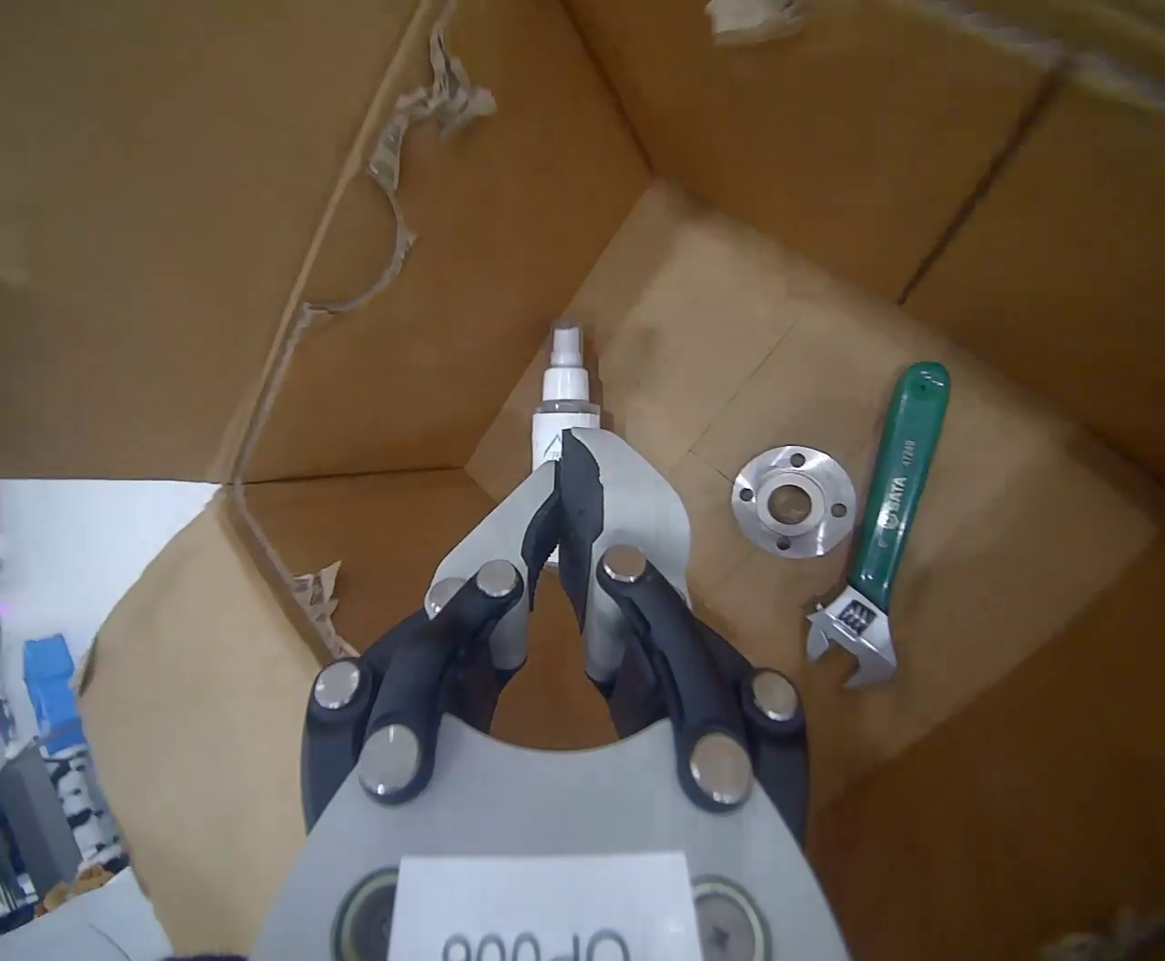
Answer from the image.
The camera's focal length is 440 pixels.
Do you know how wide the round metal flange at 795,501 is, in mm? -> About 57 millimetres.
